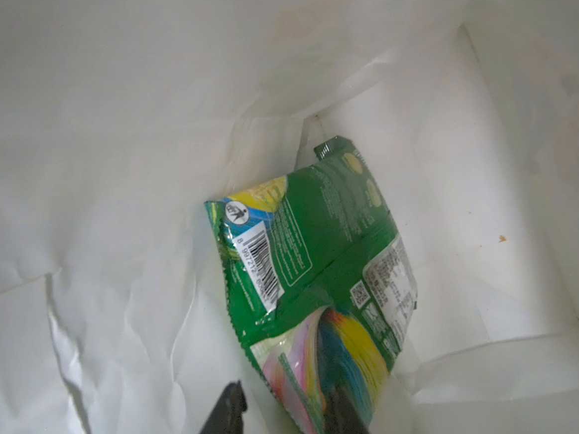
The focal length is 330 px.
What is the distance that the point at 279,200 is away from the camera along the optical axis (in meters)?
0.154

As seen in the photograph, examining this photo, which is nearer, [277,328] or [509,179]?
[277,328]

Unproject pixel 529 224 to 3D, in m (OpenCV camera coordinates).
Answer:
(0.155, 0.004, 0.215)

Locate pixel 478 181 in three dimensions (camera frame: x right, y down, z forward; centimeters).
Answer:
(12.7, -2.3, 22.3)

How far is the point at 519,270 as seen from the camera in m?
0.224

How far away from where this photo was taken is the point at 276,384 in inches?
5.17

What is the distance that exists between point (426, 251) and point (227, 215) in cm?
16.7

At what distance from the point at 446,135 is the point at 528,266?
0.318 feet

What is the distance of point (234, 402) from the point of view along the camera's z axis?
0.279ft

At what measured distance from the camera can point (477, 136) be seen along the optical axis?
0.711ft

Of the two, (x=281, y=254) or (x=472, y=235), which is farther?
(x=472, y=235)

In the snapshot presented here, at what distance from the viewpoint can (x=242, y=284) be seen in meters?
0.130

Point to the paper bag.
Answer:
(36, 116)

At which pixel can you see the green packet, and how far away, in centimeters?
(309, 251), 16.2 centimeters

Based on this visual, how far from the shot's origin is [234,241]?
0.134m

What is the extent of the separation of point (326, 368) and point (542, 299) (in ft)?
0.546

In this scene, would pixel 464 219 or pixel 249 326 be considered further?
pixel 464 219

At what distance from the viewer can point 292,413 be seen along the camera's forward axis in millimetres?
130
